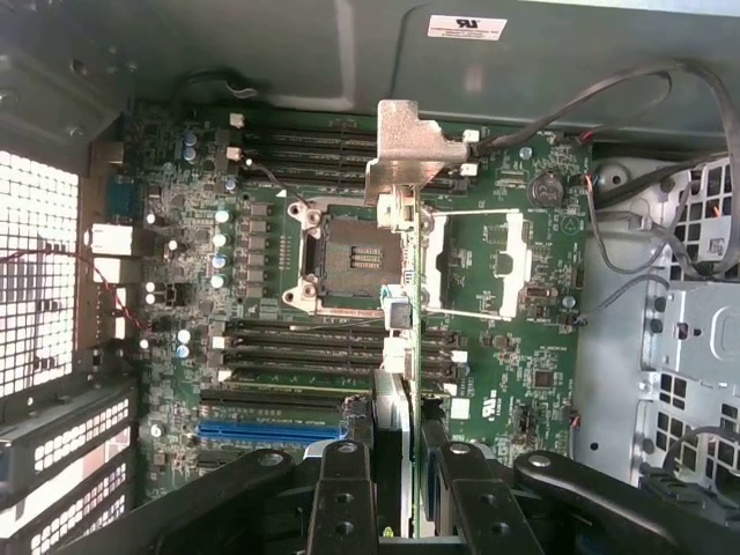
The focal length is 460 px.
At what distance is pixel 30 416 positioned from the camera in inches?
8.51

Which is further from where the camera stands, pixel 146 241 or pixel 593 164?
pixel 593 164

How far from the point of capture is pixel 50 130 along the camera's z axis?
0.696 ft

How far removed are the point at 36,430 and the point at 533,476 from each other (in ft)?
0.702

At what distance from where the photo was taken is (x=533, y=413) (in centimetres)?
29.9

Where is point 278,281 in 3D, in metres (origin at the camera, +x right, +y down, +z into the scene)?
(-0.058, -0.001, 0.293)

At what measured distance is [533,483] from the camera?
3.85 inches

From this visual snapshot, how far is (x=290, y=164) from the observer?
0.290 metres

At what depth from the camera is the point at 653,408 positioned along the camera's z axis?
0.311 m

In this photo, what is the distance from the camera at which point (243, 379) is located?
10.71 inches

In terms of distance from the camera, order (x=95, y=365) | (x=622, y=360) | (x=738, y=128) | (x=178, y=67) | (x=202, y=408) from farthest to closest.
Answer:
(x=622, y=360) → (x=202, y=408) → (x=95, y=365) → (x=178, y=67) → (x=738, y=128)

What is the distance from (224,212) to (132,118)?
0.279ft

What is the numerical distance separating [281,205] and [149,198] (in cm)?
8.5

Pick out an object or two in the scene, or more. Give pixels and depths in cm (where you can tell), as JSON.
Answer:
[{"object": "gpu", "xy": [398, 334]}, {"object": "CPU socket", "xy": [357, 254], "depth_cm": 29.2}]

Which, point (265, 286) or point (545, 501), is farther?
point (265, 286)

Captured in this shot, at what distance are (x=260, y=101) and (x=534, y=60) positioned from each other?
0.164 m

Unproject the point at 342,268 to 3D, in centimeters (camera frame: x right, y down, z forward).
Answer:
(-1.6, -0.9, 29.2)

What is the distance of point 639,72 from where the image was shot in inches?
7.96
